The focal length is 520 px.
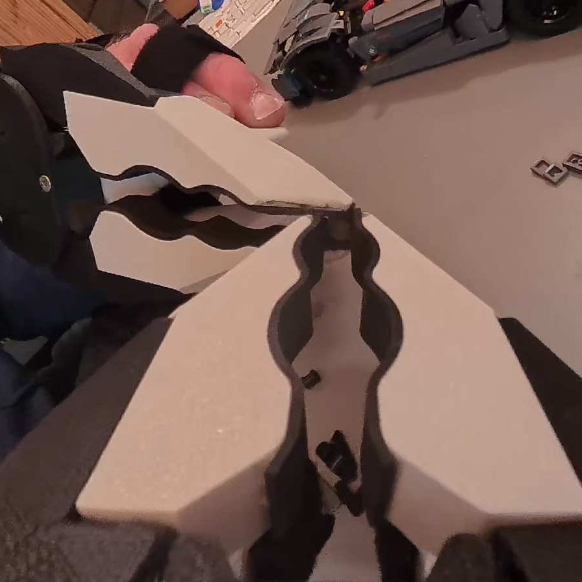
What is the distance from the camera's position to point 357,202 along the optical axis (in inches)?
12.53

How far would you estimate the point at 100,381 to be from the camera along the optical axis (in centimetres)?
8.5

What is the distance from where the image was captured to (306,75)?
1.244ft

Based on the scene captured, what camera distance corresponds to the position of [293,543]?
0.231m

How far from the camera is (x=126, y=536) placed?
64 mm

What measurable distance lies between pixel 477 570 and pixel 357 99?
360 mm

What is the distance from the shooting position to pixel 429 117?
1.027 ft

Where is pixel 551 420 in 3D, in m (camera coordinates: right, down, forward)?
(0.038, 0.018, 0.073)

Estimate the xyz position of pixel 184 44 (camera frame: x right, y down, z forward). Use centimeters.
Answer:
(-3.6, -8.8, 18.4)

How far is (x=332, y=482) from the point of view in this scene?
0.238 m

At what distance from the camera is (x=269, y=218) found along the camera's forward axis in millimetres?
185

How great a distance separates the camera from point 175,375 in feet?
0.278

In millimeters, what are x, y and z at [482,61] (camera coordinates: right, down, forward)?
(119, -143, 306)
